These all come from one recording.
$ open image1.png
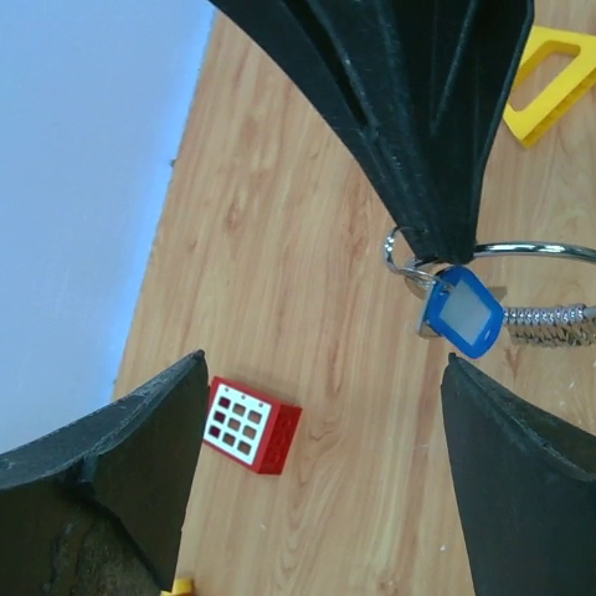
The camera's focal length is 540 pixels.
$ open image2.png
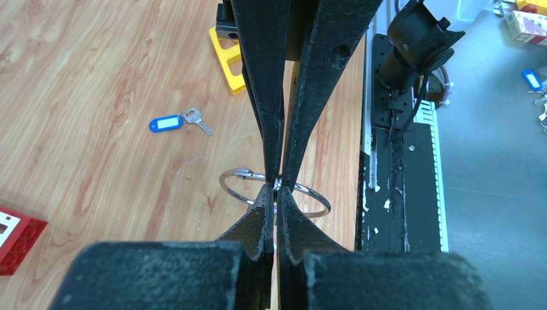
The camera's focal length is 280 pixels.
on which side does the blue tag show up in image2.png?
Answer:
Left.
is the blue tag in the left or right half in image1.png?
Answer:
Right.
